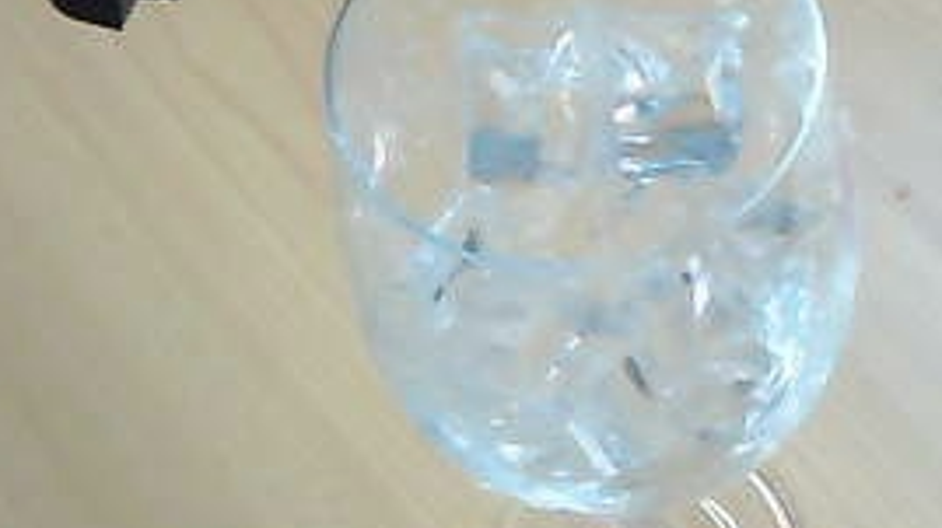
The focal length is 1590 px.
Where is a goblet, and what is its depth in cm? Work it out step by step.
Pixel: (597, 211)
Opposite edges: (368, 341), (855, 260)
Size in pixels = sqrt((855 - 368)**2 + (341 - 260)**2) = 494 px
Actual size ~ 7.2 cm
Distance = focal length * actual size / size in pixels = 1590 * 7.2 / 494 = 23.2 cm
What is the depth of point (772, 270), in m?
0.224
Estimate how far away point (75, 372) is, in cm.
41.2
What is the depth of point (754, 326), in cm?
22.6
